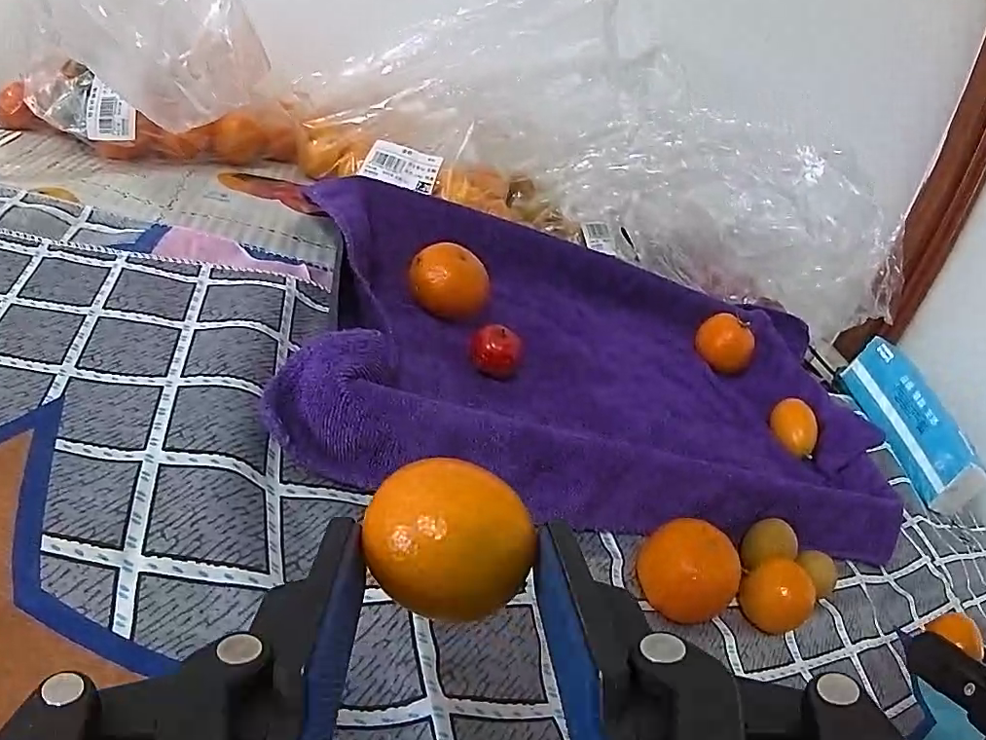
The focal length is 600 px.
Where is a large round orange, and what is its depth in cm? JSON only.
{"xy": [445, 531], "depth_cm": 10.4}
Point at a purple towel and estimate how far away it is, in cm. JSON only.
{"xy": [580, 407], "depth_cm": 28.5}
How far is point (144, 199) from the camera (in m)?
0.302
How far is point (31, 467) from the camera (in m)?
0.147
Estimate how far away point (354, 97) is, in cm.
39.9
